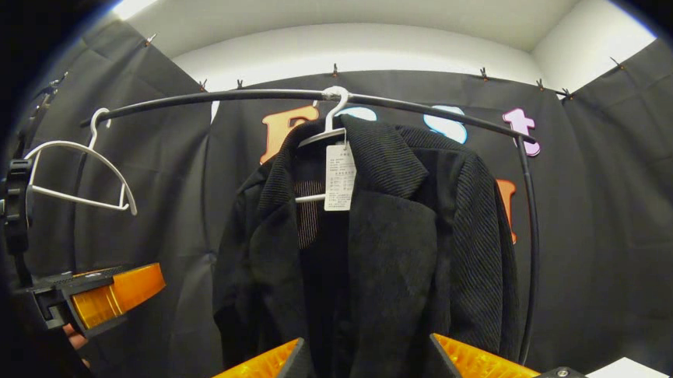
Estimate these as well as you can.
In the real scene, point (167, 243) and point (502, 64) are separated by 225.7 cm, point to point.
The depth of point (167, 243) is 89.5 cm.
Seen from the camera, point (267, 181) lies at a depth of 33.5 cm.
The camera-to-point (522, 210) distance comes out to 83.6 cm.
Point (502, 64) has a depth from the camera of 123.3 cm.
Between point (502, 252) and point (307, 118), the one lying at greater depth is point (307, 118).
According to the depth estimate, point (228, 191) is 114.7 cm from the camera.
